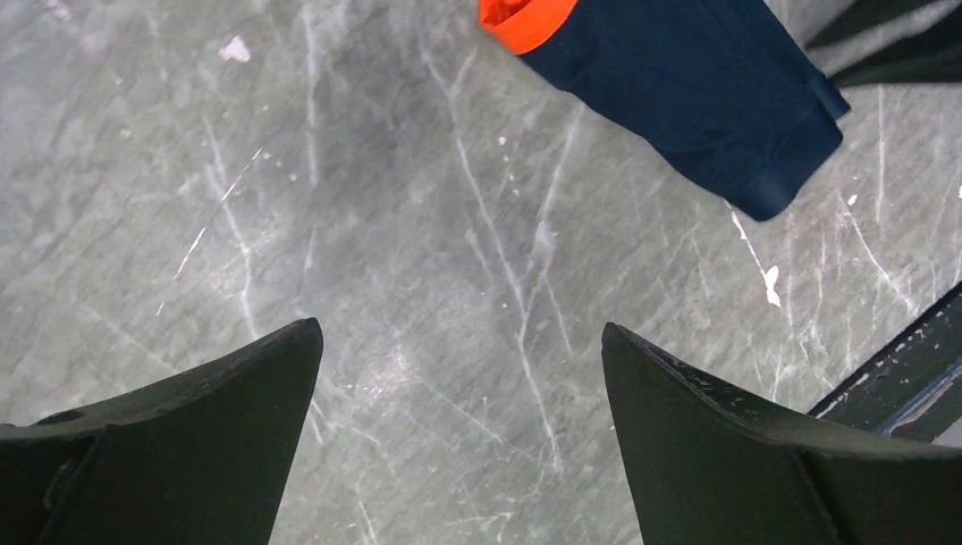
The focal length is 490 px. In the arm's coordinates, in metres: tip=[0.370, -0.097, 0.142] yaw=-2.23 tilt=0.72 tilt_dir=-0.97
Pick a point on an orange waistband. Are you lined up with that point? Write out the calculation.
Orange waistband: at (522, 22)
Going straight down, the gripper lands at: (410, 259)
Offset right in the image ≈ 0.053 m
Offset up in the image ≈ 0.118 m
Image right, in the arm's axes = (cos(yaw), sin(yaw)) = (cos(-2.23), sin(-2.23)) = (-0.612, -0.790)
Image up, in the arm's axes = (-sin(yaw), cos(yaw)) = (0.790, -0.612)
Move = offset right · image right + offset up · image up = 0.053 · (-0.612, -0.790) + 0.118 · (0.790, -0.612) = (0.061, -0.114) m
New position = tip + move = (0.370, -0.097) + (0.061, -0.114) = (0.431, -0.211) m
Length of the move = √(0.061² + (-0.114)²) = 0.129 m
Lined up (within 0.02 m)? 0.129 ≥ 0.02, so no
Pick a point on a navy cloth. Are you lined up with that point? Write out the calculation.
Navy cloth: at (690, 68)
Going straight down, the gripper lands at: (410, 259)
Offset right in the image ≈ 0.157 m
Offset up in the image ≈ 0.105 m
Image right, in the arm's axes = (cos(yaw), sin(yaw)) = (cos(-2.23), sin(-2.23)) = (-0.612, -0.790)
Image up, in the arm's axes = (-sin(yaw), cos(yaw)) = (0.790, -0.612)
Move = offset right · image right + offset up · image up = 0.157 · (-0.612, -0.790) + 0.105 · (0.790, -0.612) = (-0.013, -0.188) m
New position = tip + move = (0.370, -0.097) + (-0.013, -0.188) = (0.357, -0.285) m
Length of the move = √((-0.013)² + (-0.188)²) = 0.188 m
Lined up (within 0.02 m)? 0.188 ≥ 0.02, so no
